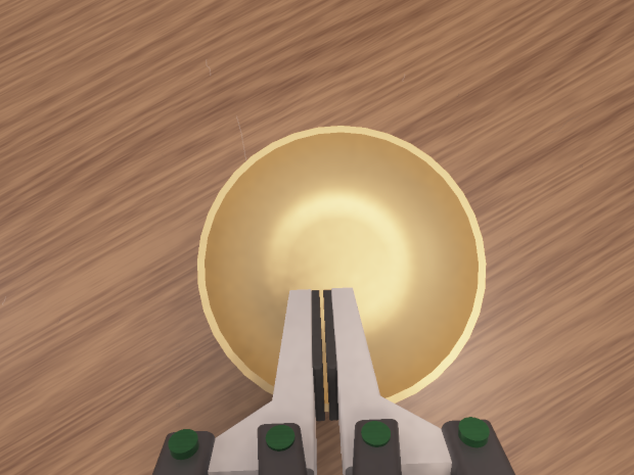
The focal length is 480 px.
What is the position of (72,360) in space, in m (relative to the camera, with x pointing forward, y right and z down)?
(0.221, -0.112, 0.056)

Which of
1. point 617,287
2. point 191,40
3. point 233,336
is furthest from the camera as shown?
point 191,40

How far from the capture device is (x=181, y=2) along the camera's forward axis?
0.25 meters

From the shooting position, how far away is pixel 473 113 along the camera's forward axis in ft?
0.79

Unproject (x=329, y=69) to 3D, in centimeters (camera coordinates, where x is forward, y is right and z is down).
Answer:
(24.3, 0.6, -8.4)

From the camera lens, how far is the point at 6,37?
9.74 inches

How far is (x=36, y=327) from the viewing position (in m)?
0.22

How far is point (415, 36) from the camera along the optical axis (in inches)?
9.69

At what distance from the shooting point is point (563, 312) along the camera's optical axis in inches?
8.80

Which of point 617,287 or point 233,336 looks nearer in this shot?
point 233,336

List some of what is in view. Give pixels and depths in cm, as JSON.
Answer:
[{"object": "bowl", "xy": [344, 237], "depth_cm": 22.6}]

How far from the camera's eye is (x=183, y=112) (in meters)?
0.24

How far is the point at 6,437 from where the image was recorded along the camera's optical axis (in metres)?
0.22

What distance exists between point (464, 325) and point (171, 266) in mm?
134

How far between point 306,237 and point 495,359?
10.2 cm

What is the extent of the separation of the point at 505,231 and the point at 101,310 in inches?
7.60
